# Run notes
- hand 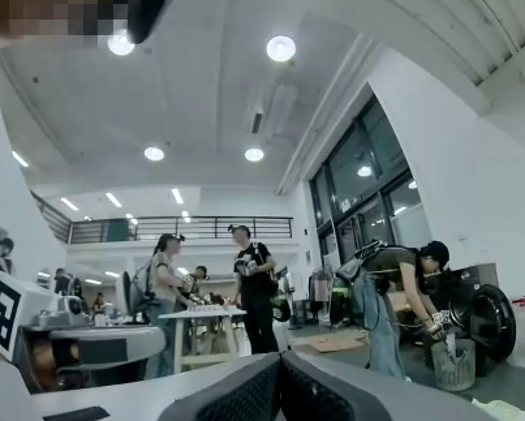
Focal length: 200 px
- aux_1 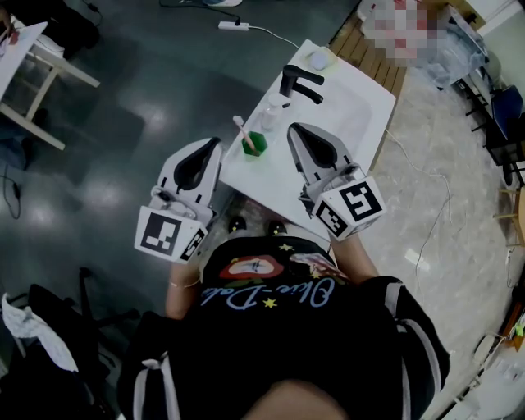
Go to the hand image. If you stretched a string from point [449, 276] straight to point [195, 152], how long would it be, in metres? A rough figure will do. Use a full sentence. Measured in 3D, the distance from point [449, 276] to point [195, 152] is 6.5 metres.
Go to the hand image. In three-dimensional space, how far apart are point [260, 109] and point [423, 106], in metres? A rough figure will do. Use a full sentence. The Euclidean distance from point [260, 109] to point [423, 106] measures 3.2 metres.
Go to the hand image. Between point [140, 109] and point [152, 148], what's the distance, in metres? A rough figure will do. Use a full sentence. In the real scene, point [140, 109] and point [152, 148] are separated by 1.1 metres, point to point.
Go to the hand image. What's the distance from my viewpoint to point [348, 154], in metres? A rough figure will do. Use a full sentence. The distance between the lens and point [348, 154] is 4.6 metres.
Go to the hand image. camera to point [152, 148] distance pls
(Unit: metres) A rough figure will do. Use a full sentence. The estimated depth of point [152, 148] from the camera is 5.2 metres.
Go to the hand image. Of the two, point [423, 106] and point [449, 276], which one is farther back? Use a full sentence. Of point [423, 106] and point [449, 276], the one with the larger depth is point [423, 106].
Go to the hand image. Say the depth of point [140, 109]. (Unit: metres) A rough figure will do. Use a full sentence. The distance between the lens and point [140, 109] is 4.6 metres.
